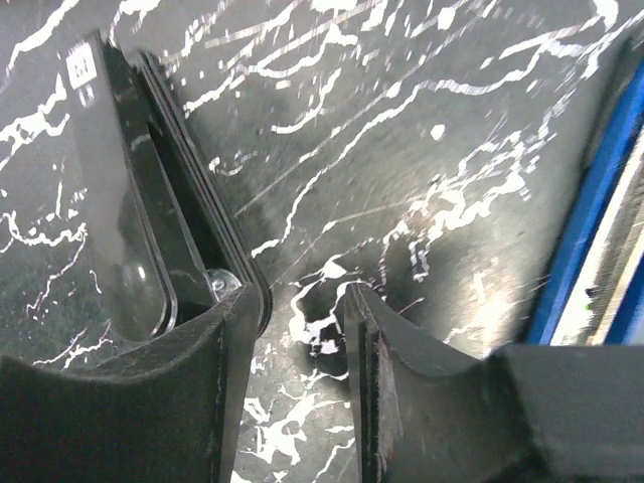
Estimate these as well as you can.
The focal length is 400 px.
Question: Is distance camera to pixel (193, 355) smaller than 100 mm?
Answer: yep

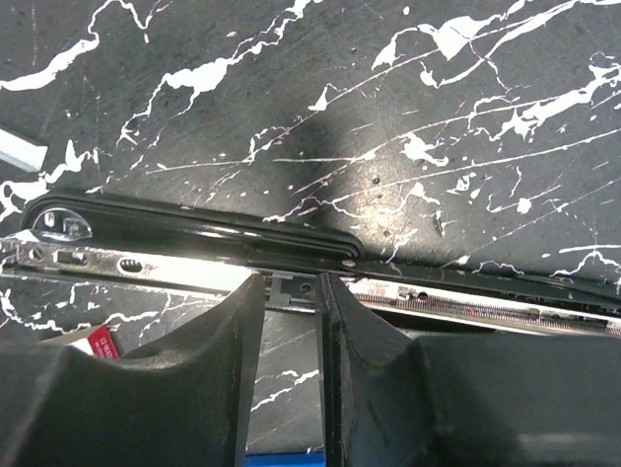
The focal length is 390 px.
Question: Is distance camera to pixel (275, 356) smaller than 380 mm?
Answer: yep

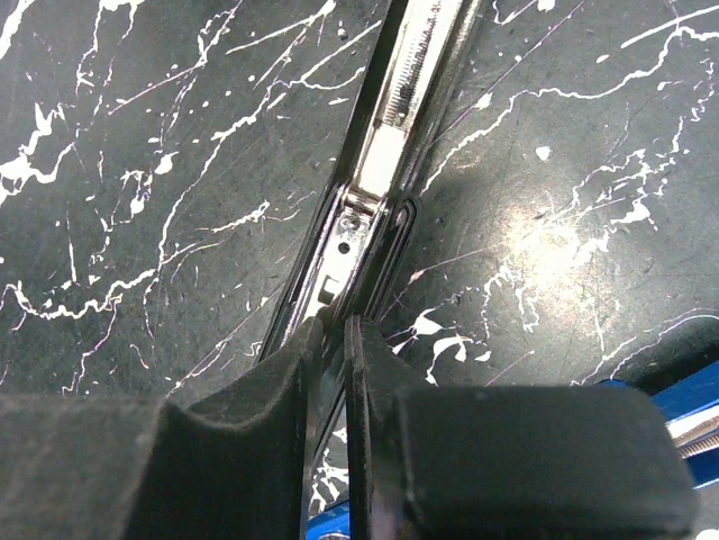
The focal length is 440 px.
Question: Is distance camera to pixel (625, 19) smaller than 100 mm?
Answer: nope

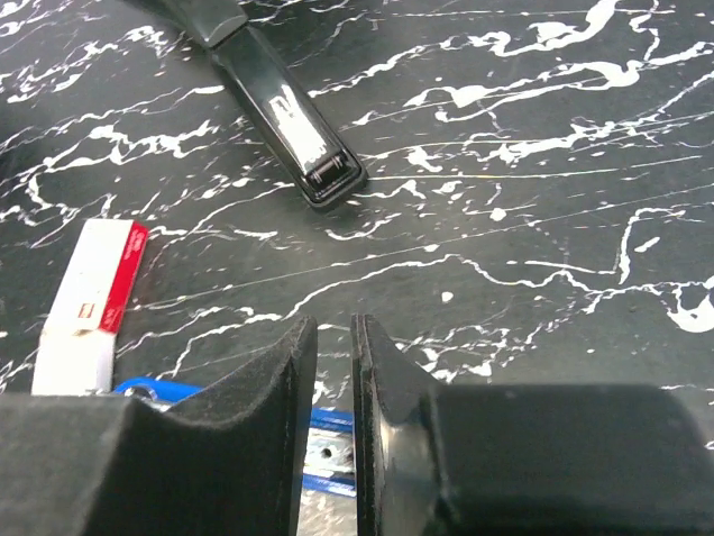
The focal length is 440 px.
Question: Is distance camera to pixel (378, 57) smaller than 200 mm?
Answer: nope

